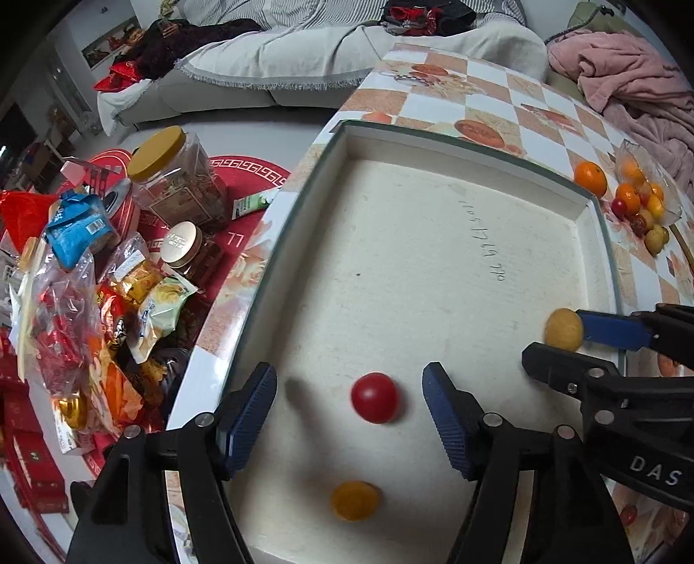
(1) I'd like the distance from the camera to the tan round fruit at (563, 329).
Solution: Looks like 11.3cm.
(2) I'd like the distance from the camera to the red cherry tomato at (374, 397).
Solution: Looks like 11.2cm.
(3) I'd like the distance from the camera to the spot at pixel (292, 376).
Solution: Looks like 13.5cm.
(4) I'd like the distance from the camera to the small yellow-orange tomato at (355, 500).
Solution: Looks like 9.7cm.
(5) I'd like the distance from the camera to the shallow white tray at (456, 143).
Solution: Looks like 16.0cm.
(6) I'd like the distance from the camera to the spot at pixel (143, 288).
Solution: Looks like 30.4cm.
